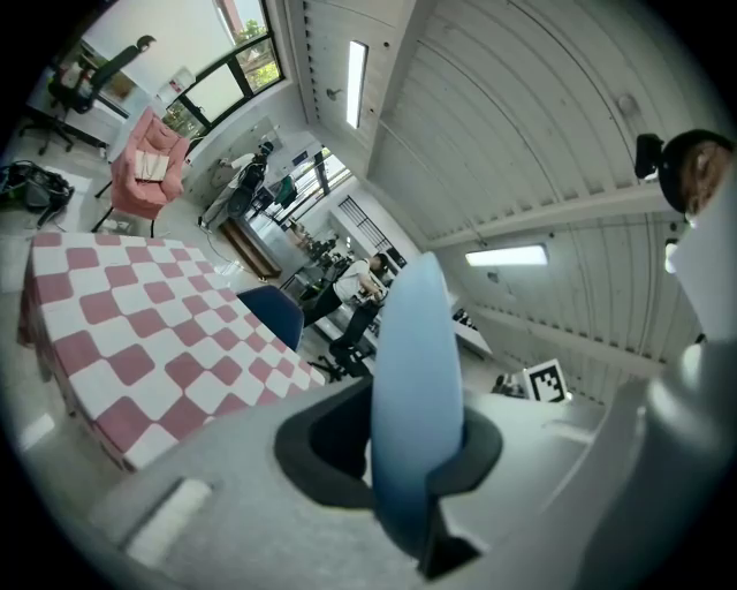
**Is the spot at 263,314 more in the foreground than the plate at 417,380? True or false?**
False.

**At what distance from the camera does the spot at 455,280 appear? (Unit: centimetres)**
373.9 centimetres.

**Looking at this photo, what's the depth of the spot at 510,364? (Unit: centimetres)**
351.6 centimetres.

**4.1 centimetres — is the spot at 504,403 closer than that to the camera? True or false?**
False.

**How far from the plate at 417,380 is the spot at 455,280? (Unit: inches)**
160.4 inches.

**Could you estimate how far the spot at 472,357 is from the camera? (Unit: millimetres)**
4047 millimetres.

